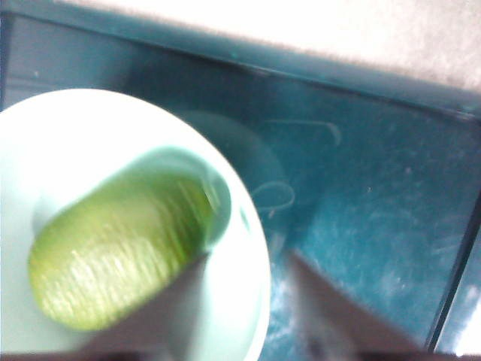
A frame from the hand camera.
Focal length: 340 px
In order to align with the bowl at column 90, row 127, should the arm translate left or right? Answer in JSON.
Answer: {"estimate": "left"}
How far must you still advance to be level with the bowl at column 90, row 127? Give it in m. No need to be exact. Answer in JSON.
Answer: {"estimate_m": 0.02}
